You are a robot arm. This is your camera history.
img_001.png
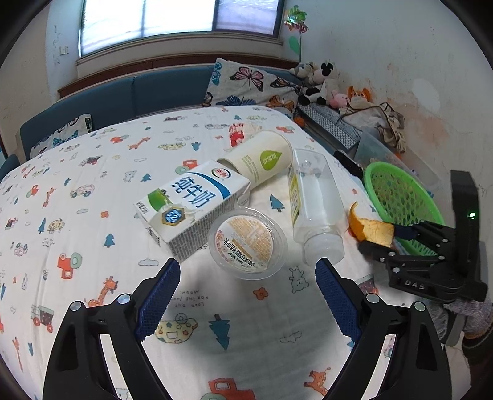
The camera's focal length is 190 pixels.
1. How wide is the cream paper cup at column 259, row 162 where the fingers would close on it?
55 mm
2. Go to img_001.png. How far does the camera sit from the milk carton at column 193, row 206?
164 mm
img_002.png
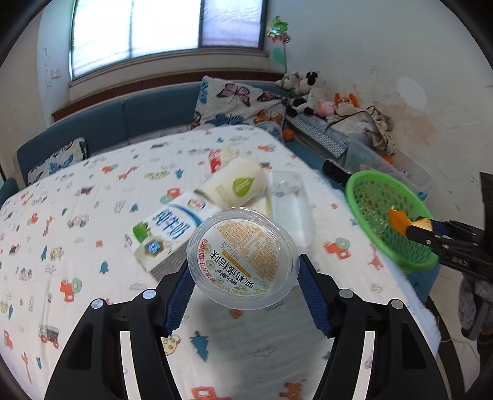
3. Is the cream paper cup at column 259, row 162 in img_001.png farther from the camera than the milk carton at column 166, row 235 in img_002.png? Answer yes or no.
Yes
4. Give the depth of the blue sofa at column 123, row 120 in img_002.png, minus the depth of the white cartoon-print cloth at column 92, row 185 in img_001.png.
673 mm
